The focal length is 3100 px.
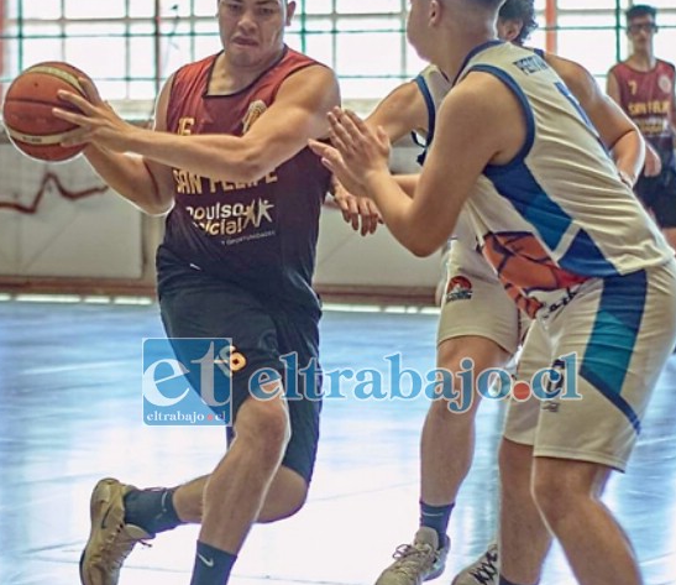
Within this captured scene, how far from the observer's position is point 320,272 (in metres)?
28.9

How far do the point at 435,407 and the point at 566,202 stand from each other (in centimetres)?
234

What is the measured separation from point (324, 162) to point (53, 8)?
25.2m

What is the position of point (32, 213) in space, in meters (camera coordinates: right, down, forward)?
(-3.02, -0.78, 30.63)

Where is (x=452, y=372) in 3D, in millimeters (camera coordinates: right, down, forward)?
(339, 237, 9125)

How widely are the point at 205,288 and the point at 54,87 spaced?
0.72m

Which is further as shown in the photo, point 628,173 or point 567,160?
point 628,173

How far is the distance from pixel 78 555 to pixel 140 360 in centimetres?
999

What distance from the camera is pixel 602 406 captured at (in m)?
6.77

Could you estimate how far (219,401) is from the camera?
8288 mm

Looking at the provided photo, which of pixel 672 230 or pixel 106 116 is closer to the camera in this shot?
pixel 106 116

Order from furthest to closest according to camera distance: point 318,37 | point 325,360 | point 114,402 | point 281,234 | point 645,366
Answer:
point 318,37 → point 325,360 → point 114,402 → point 281,234 → point 645,366

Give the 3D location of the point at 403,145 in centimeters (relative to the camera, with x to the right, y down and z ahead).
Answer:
(59, -133, 2797)

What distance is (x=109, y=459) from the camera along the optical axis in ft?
43.3

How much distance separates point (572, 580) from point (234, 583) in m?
1.02

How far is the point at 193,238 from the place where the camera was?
852 cm

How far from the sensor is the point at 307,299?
8.56 m

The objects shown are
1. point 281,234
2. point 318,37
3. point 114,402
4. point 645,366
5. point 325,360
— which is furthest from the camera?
point 318,37

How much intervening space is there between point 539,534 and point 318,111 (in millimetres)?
1348

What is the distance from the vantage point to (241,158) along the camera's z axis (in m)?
8.02

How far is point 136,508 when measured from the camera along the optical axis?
28.7ft

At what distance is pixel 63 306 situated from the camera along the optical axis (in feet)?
90.4
